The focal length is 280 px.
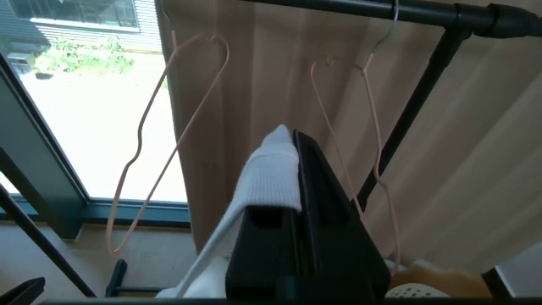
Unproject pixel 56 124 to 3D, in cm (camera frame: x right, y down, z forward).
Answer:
(-80.2, -10.8, 102.5)

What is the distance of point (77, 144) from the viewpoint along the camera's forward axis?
111.1cm

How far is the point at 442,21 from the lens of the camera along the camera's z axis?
312 millimetres

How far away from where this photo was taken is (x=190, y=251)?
1302 millimetres

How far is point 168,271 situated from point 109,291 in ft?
0.789

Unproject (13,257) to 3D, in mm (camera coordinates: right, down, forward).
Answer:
(-1125, 464, 1197)

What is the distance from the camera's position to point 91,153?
3.795 feet

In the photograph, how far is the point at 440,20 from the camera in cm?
31.2

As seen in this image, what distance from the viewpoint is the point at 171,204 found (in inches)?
54.64

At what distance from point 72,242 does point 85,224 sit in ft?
0.325

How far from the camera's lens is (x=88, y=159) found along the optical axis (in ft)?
3.882

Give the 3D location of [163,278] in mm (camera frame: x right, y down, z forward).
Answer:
(-462, 560, 1211)

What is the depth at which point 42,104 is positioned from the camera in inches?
37.66

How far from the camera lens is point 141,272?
1.216 m
